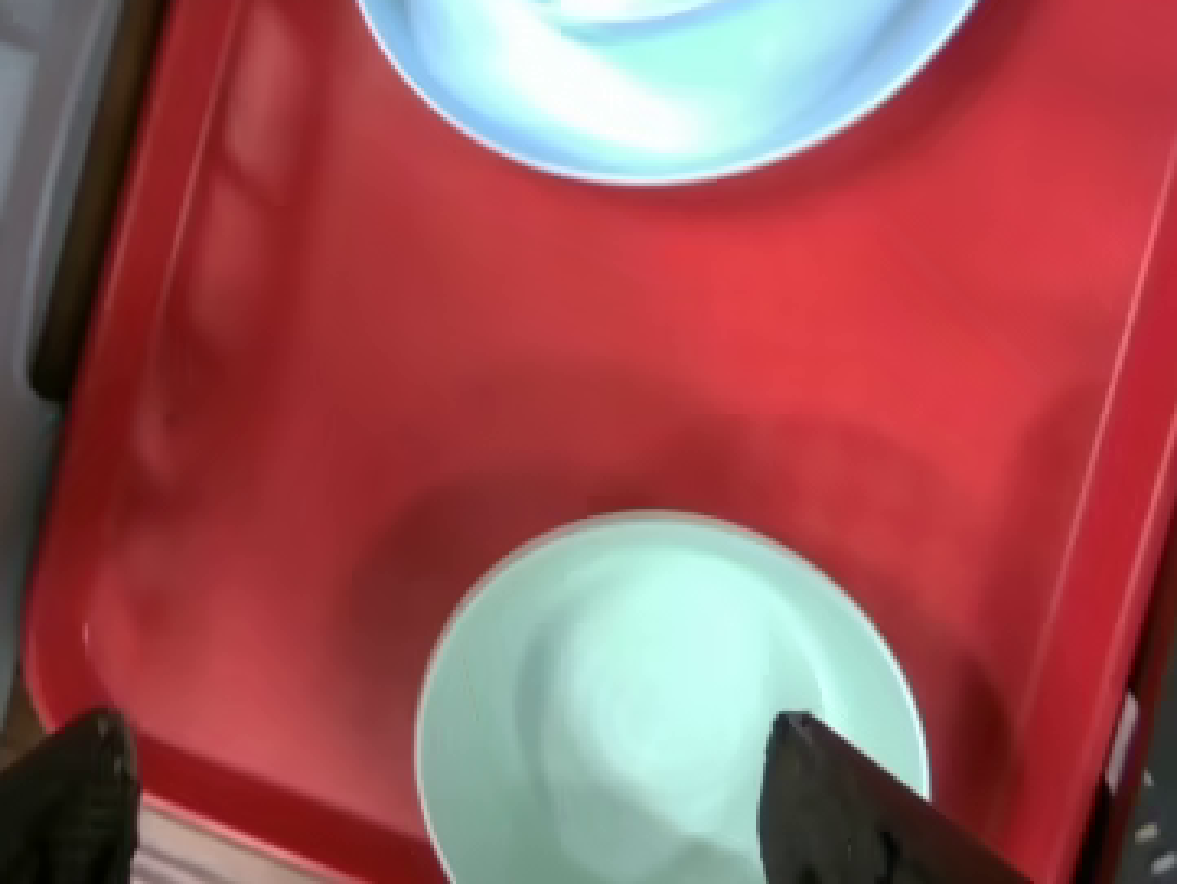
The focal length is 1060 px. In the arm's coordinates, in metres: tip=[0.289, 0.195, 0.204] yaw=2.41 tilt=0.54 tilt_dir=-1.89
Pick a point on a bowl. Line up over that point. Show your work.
Bowl: at (647, 634)
Where the gripper would land: (613, 548)
Offset right in the picture ≈ 0.008 m
Offset up in the picture ≈ -0.025 m
Picture right, in the arm's axes = (cos(yaw), sin(yaw)) = (cos(2.41), sin(2.41)) = (-0.744, 0.668)
Picture up, in the arm's axes = (-sin(yaw), cos(yaw)) = (-0.668, -0.744)
Move = offset right × picture right + offset up × picture up = 0.008 × (-0.744, 0.668) + (-0.025) × (-0.668, -0.744) = (0.011, 0.024) m
Goal = tip + move = (0.289, 0.195) + (0.011, 0.024) = (0.300, 0.219) m
Length of the move = √(0.011² + 0.024²) = 0.026 m
Lined up before moving (within 0.02 m)? 0.026 ≥ 0.02, so no
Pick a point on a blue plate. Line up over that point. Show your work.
Blue plate: at (676, 102)
Where the gripper would land: (613, 548)
Offset right in the picture ≈ 0.016 m
Offset up in the picture ≈ 0.123 m
Picture right, in the arm's axes = (cos(yaw), sin(yaw)) = (cos(2.41), sin(2.41)) = (-0.744, 0.668)
Picture up, in the arm's axes = (-sin(yaw), cos(yaw)) = (-0.668, -0.744)
Move = offset right × picture right + offset up × picture up = 0.016 × (-0.744, 0.668) + 0.123 × (-0.668, -0.744) = (-0.094, -0.081) m
Goal = tip + move = (0.289, 0.195) + (-0.094, -0.081) = (0.195, 0.114) m
Length of the move = √((-0.094)² + (-0.081)²) = 0.124 m
Lined up before moving (within 0.02 m)? 0.124 ≥ 0.02, so no
